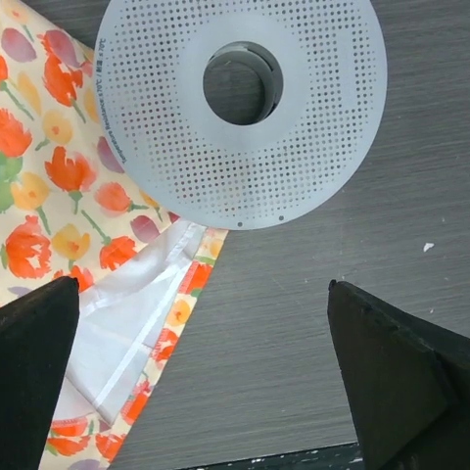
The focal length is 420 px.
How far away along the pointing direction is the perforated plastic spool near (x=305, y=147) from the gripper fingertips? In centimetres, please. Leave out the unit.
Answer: 15.5
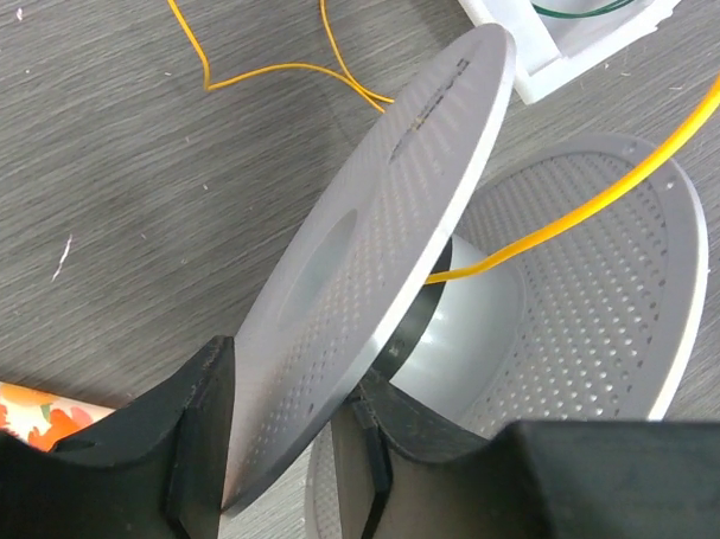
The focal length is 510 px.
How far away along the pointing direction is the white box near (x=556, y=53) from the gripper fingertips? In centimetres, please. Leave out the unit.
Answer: 20.8
